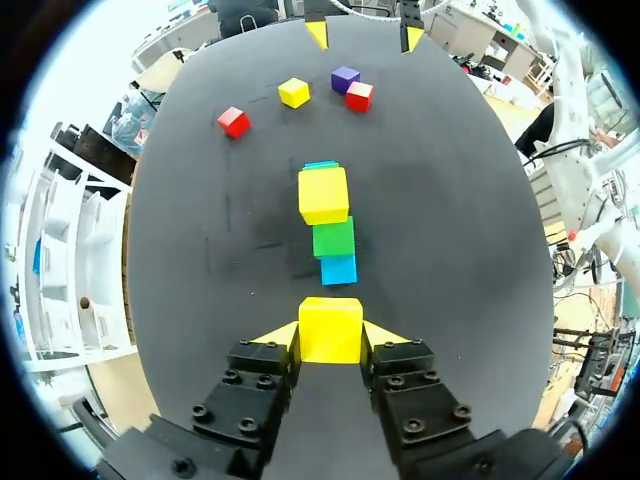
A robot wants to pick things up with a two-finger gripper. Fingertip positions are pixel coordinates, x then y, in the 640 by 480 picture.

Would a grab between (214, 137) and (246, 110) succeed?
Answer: Yes

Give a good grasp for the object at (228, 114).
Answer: [[217, 144], [252, 109]]

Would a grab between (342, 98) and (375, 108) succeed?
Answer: Yes

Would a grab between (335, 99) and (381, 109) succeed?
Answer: Yes

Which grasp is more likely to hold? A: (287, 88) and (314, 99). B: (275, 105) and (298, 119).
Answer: A

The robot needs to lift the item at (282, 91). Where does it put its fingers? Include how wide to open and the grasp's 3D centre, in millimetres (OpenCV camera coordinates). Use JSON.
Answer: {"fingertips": [[270, 102], [316, 87]], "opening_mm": 71, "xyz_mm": [-53, -219, 248]}

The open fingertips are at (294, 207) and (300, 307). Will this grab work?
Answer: No

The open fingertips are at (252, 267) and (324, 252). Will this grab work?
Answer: No

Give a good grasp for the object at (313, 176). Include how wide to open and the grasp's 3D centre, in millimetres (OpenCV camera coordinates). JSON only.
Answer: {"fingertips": [[291, 211], [359, 203]], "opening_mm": 53, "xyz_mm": [-3, -29, 160]}

